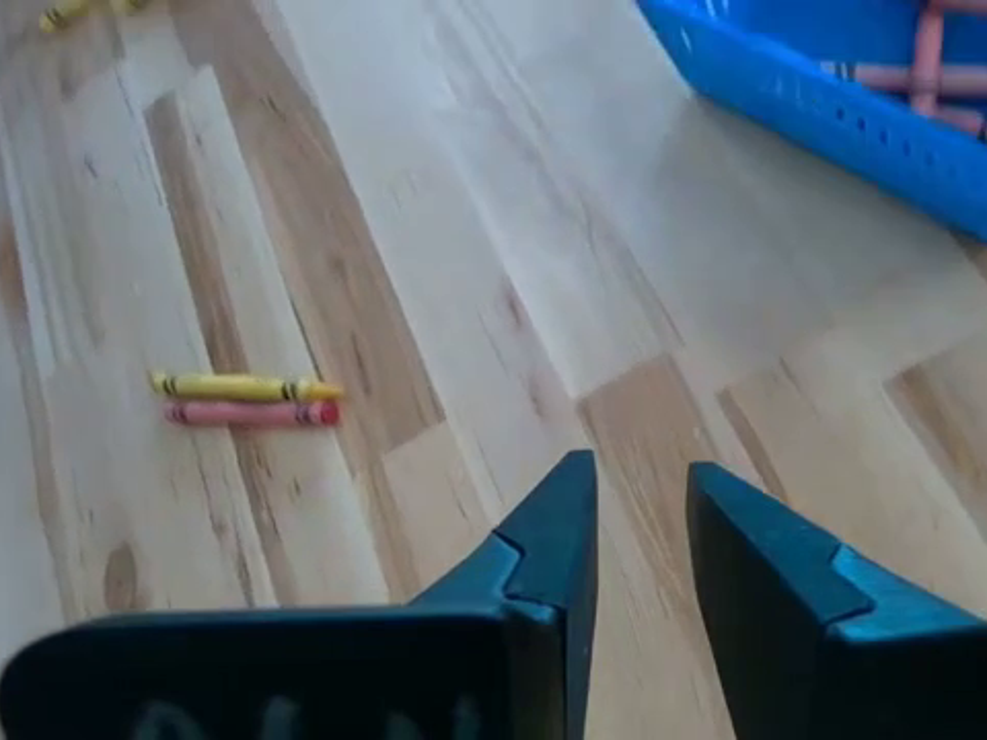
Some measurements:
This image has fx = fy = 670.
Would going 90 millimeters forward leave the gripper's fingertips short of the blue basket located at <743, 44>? yes
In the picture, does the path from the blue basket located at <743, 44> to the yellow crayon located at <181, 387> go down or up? down
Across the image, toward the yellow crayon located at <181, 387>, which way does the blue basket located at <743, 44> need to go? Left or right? left
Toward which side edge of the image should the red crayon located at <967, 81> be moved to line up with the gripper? left
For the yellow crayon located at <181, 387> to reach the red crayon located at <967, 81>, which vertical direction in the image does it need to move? up
